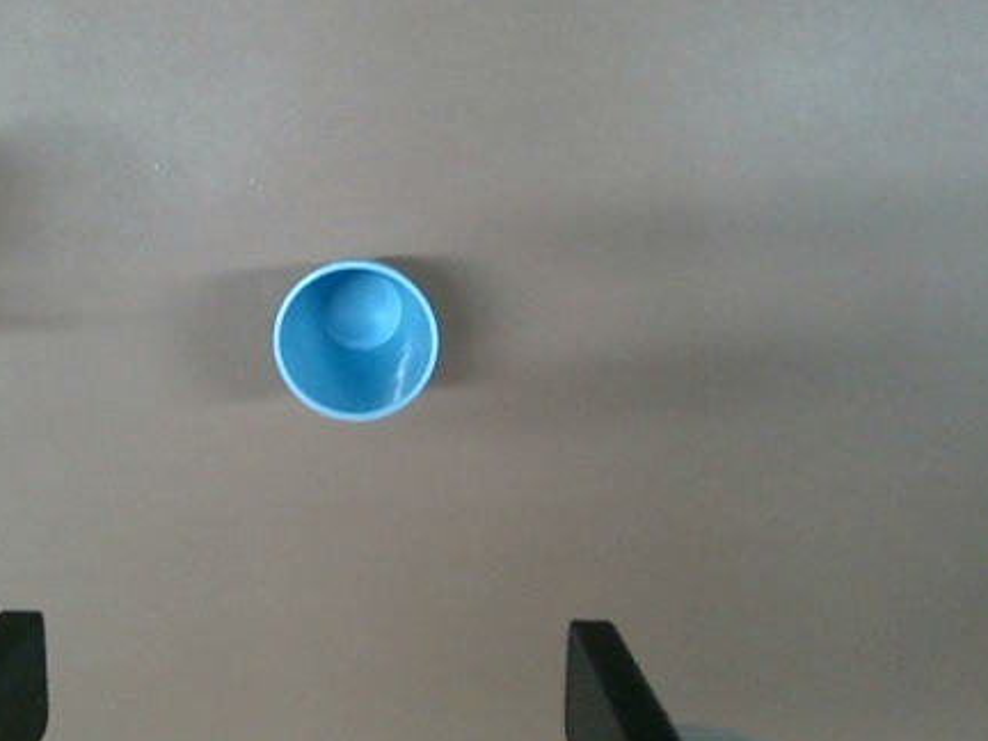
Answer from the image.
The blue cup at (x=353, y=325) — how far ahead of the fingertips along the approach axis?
~36.8 cm
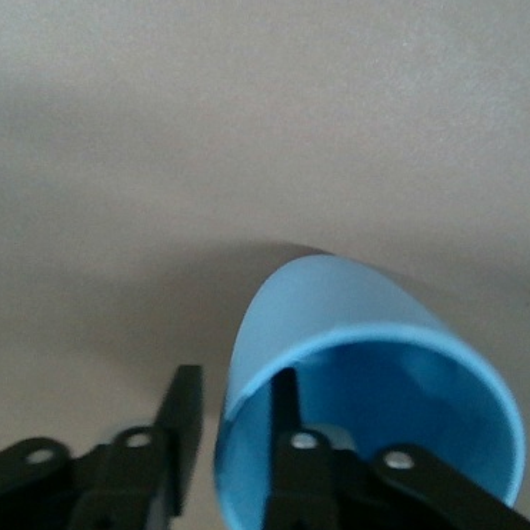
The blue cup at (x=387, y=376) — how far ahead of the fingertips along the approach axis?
~5.3 cm
